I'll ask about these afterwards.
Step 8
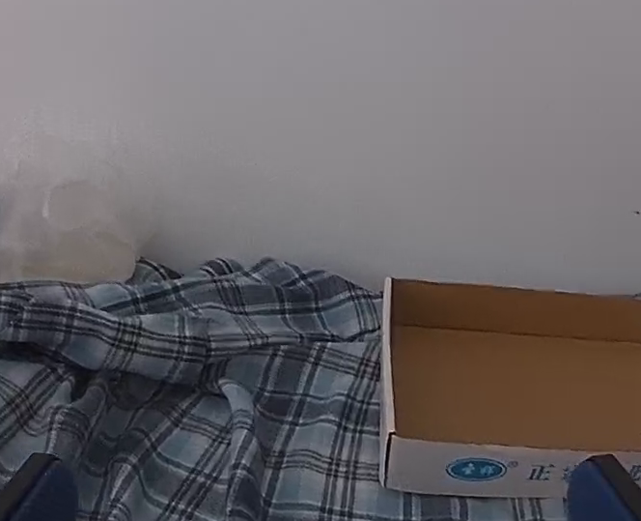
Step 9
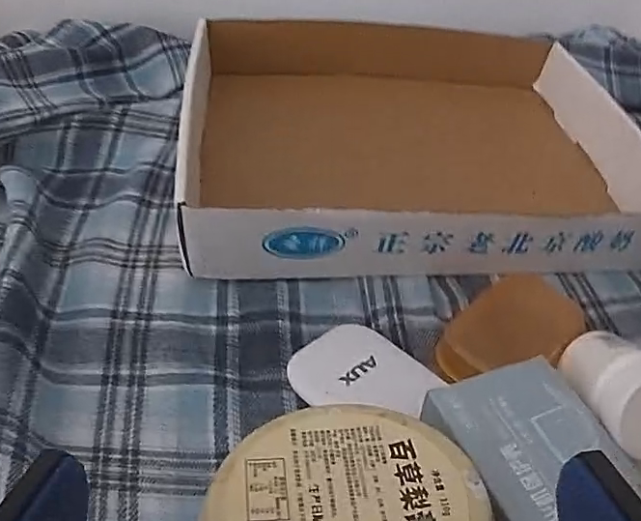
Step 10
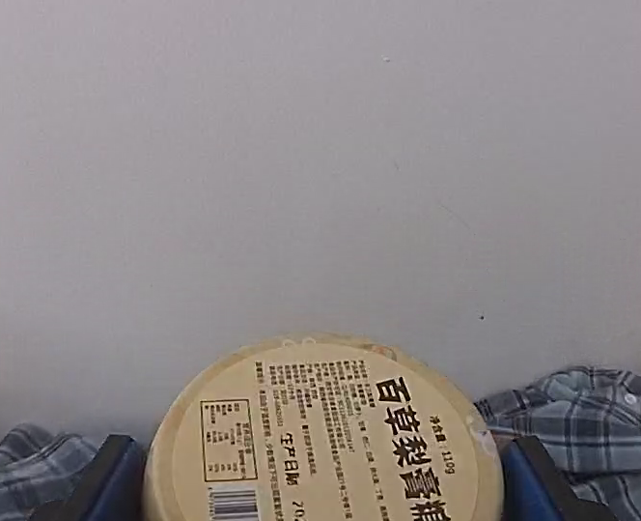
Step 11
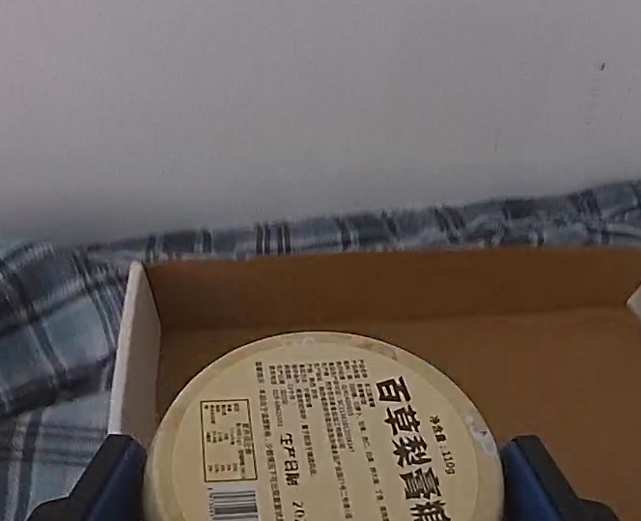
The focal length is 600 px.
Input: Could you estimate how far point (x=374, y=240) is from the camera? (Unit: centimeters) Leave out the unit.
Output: 31.4
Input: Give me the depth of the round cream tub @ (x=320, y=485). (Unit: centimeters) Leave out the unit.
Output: 9.2
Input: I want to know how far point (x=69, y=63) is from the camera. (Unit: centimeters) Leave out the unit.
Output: 23.6
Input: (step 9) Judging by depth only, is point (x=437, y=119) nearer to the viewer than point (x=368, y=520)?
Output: no
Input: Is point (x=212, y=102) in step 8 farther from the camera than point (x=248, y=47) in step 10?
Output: yes
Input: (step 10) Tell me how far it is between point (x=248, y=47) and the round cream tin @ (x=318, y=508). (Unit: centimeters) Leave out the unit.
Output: 34.9
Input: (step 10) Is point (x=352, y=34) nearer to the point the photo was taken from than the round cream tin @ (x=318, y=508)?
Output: no
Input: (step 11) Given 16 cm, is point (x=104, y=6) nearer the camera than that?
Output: no
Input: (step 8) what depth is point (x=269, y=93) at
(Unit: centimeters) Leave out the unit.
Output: 47.8
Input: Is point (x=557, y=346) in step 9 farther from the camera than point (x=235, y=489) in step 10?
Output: yes
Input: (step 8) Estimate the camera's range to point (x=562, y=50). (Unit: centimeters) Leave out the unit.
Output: 46.8
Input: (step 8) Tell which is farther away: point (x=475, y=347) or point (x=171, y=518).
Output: point (x=475, y=347)
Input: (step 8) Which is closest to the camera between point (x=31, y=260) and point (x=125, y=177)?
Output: point (x=31, y=260)
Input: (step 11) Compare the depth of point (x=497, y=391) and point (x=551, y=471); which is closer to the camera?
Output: point (x=551, y=471)
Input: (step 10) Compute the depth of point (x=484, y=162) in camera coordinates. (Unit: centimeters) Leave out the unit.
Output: 44.8
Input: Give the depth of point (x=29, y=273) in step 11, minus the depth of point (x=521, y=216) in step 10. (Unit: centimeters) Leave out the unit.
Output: -24.1
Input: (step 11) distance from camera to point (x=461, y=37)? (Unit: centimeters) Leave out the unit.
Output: 27.4
